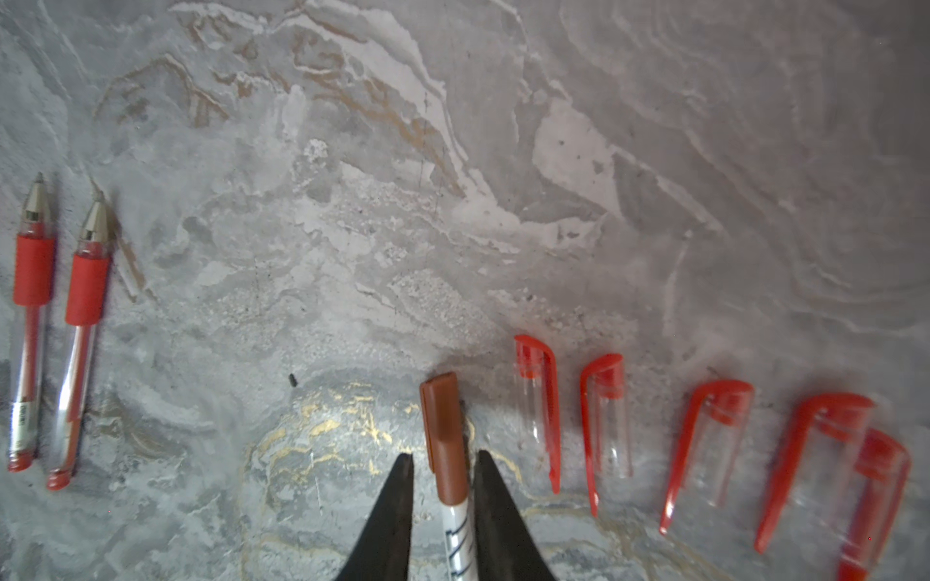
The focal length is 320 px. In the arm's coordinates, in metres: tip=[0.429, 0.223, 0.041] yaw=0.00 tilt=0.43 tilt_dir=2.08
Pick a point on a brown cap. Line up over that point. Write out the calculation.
Brown cap: pixel (442, 432)
Going straight down, the gripper lands at: (448, 441)
Gap right in the picture ≈ -0.002 m
Gap up in the picture ≈ 0.003 m
Picture right, in the arm's axes = (cos(yaw), sin(yaw)) = (cos(0.00), sin(0.00)) = (1.000, 0.000)
Picture up, in the arm's axes = (-sin(yaw), cos(yaw)) = (0.000, 1.000)
Move = gap right × picture right + gap up × picture up = -0.002 × (1.000, 0.000) + 0.003 × (0.000, 1.000) = (-0.002, 0.003) m
Target = tip + move = (0.429, 0.223) + (-0.002, 0.003) = (0.427, 0.226) m
Distance to move = √((-0.002)² + 0.003²) = 0.004 m
Already lined up (within 0.02 m)? 0.004 < 0.02, so yes
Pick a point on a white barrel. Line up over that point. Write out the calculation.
White barrel: pixel (458, 543)
Going straight down, the gripper lands at: (448, 441)
Gap right in the picture ≈ 0.003 m
Gap up in the picture ≈ -0.037 m
Picture right, in the arm's axes = (cos(yaw), sin(yaw)) = (cos(0.00), sin(0.00)) = (1.000, 0.000)
Picture up, in the arm's axes = (-sin(yaw), cos(yaw)) = (0.000, 1.000)
Move = gap right × picture right + gap up × picture up = 0.003 × (1.000, 0.000) + (-0.037) × (0.000, 1.000) = (0.003, -0.037) m
Target = tip + move = (0.429, 0.223) + (0.003, -0.037) = (0.432, 0.186) m
Distance to move = √(0.003² + (-0.037)²) = 0.037 m
Already lined up (within 0.02 m)? 0.037 ≥ 0.02, so no
